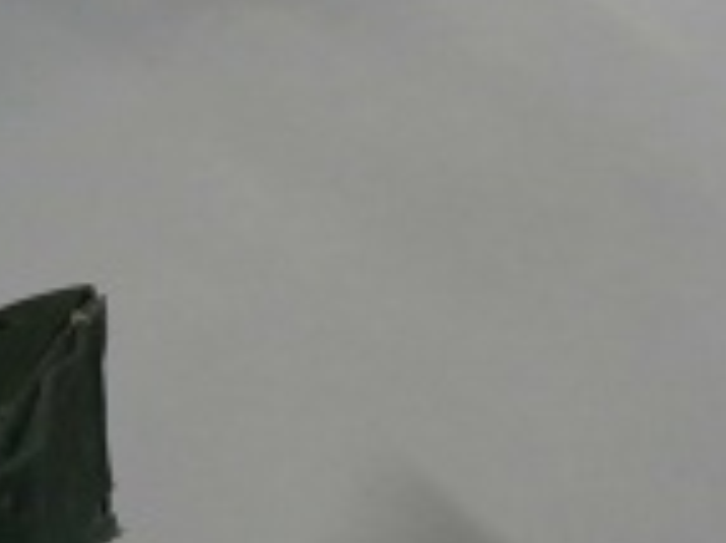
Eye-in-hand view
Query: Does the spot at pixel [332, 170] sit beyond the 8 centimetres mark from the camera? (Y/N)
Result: Y
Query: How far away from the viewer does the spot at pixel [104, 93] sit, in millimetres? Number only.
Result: 200
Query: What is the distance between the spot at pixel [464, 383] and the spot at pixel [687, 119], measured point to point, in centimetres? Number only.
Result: 7.0
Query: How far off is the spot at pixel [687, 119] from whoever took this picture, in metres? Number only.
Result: 0.195
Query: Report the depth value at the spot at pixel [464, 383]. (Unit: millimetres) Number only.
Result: 158
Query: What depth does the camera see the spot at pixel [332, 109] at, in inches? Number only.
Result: 7.7
